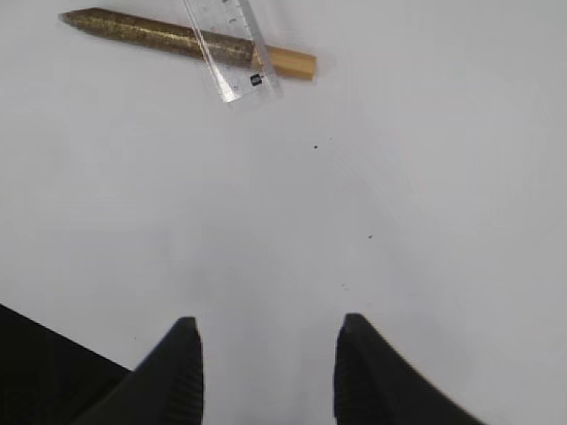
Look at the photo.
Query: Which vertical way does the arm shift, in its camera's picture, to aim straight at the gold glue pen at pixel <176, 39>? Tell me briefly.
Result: Up in the wrist-cam view.
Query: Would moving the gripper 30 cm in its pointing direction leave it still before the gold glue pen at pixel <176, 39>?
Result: no
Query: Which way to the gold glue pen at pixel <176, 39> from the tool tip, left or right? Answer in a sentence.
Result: That's left.
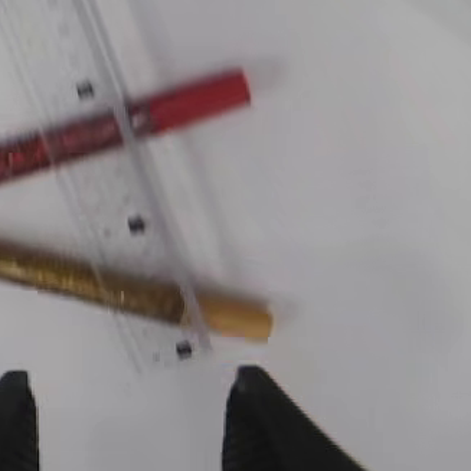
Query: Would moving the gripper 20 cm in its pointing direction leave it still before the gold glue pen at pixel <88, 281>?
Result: no
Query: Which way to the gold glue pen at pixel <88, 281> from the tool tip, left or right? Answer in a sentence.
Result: That's left.
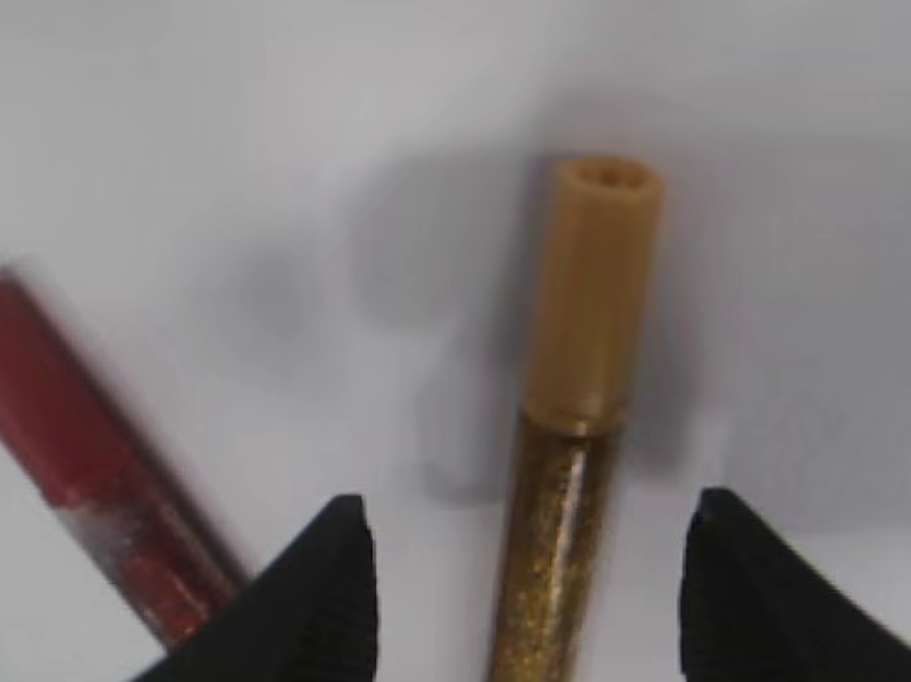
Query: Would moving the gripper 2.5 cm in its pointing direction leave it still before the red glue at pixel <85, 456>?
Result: no
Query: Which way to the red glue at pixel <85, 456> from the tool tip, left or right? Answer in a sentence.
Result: That's left.
